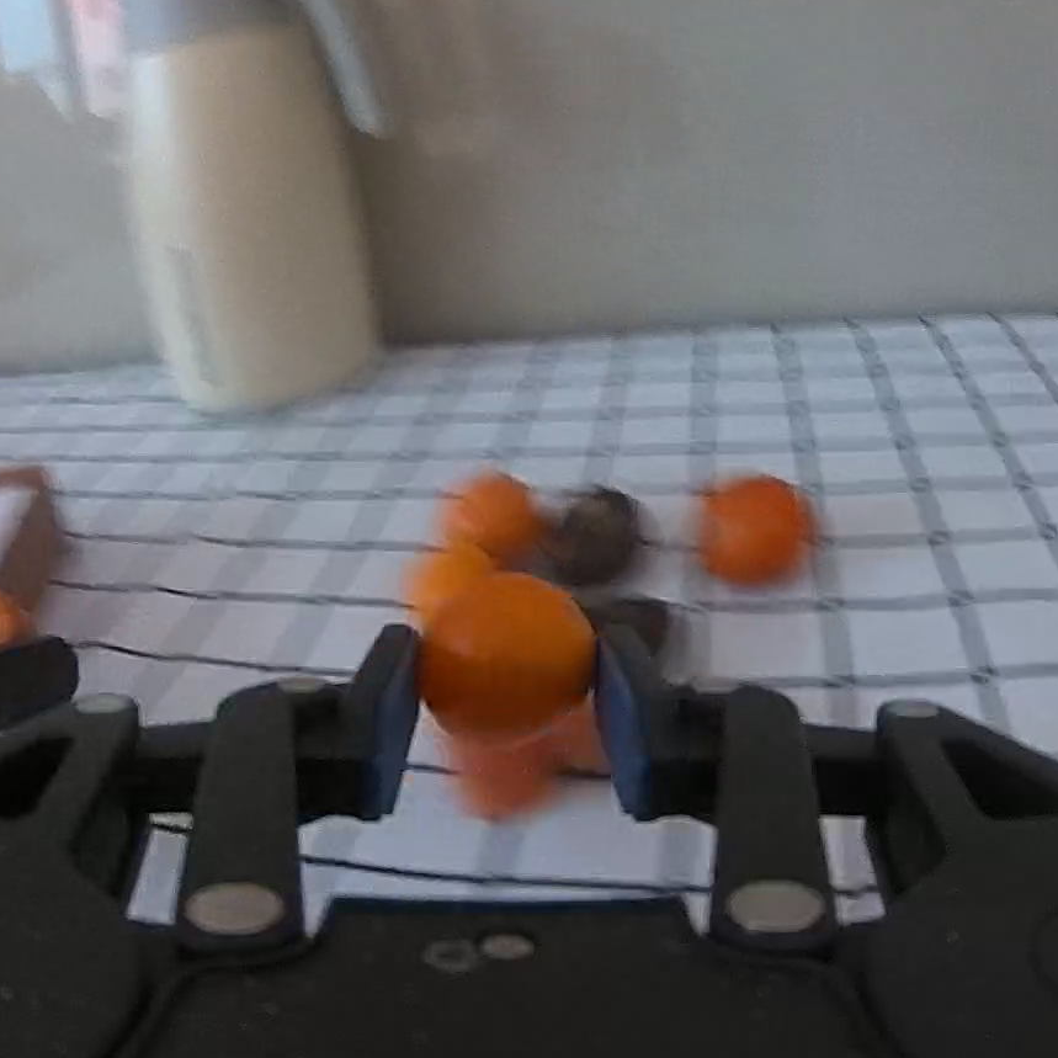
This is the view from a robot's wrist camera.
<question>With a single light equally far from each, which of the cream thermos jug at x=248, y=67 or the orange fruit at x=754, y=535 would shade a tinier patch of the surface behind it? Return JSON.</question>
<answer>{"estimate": "the orange fruit"}</answer>
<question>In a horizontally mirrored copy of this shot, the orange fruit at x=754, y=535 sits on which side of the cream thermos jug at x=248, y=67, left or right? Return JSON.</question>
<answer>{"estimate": "left"}</answer>
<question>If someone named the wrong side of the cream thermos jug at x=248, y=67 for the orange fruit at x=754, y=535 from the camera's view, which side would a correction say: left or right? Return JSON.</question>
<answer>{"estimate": "right"}</answer>
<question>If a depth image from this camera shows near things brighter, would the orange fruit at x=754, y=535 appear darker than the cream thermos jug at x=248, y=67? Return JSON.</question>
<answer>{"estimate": "no"}</answer>
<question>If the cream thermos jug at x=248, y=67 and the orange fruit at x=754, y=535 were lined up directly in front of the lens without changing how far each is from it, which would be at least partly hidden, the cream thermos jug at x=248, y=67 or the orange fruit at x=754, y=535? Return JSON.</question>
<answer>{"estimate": "the cream thermos jug"}</answer>
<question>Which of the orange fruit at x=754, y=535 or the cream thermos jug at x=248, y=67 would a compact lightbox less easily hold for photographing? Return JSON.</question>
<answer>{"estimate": "the cream thermos jug"}</answer>
